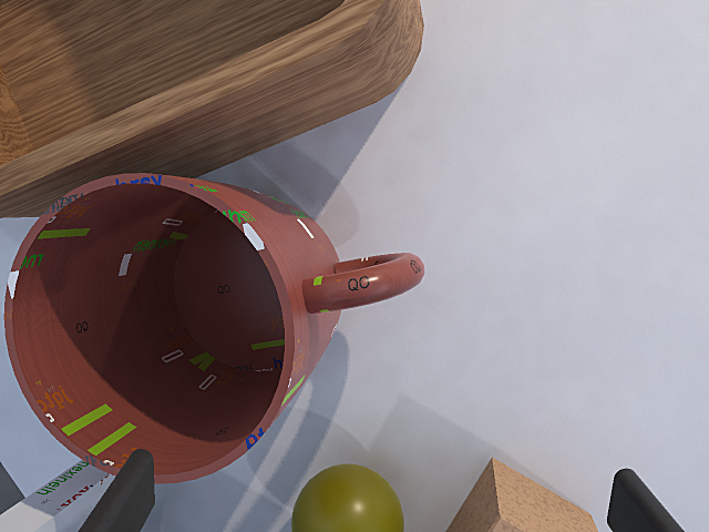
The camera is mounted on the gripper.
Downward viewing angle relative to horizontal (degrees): 78 degrees
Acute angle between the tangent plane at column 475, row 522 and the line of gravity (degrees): 0 degrees
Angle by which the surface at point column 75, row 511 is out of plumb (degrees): 0 degrees
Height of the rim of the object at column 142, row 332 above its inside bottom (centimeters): 8 centimeters
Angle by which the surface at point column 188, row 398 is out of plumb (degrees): 4 degrees
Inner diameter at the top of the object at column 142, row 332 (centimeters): 8 centimeters
